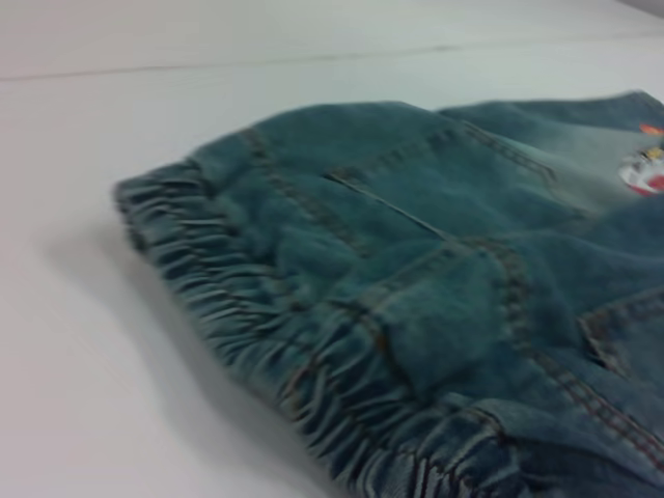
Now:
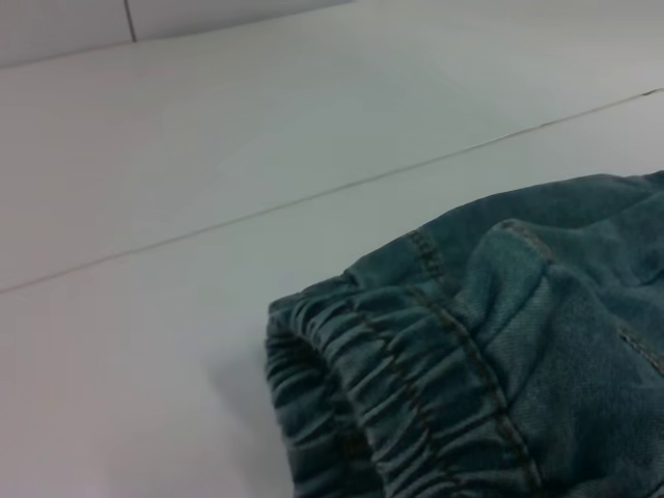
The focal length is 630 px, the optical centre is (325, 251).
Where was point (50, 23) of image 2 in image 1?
out of view
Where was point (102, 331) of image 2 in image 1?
out of view
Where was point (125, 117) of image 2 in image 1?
out of view
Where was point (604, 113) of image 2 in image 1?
[411, 54]
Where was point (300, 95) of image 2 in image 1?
out of view
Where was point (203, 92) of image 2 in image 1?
out of view
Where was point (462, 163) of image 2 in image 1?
[280, 67]
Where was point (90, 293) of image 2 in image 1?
out of view
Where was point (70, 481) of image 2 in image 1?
out of view
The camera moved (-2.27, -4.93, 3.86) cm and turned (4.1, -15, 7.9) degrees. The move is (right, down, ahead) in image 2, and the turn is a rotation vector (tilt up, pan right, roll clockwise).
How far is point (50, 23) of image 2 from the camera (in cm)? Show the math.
Same point in image 1: out of view, so can't triangulate
Estimated depth ≈ 79.5 cm
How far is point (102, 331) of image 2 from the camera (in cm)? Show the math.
Same point in image 1: out of view, so can't triangulate
Estimated depth ≈ 35.7 cm
